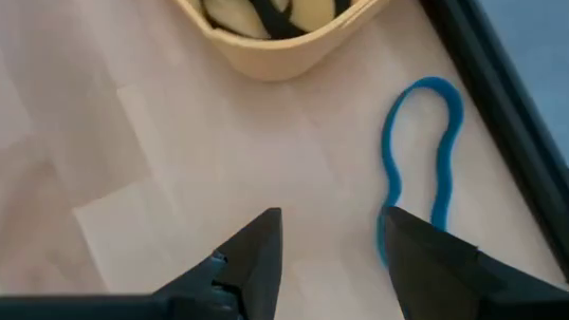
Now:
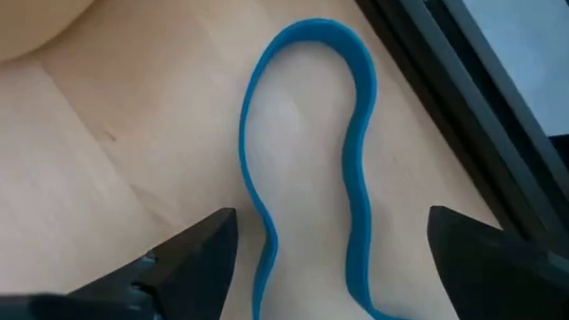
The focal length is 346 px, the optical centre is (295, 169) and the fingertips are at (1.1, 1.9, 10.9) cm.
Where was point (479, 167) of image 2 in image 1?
[524, 182]
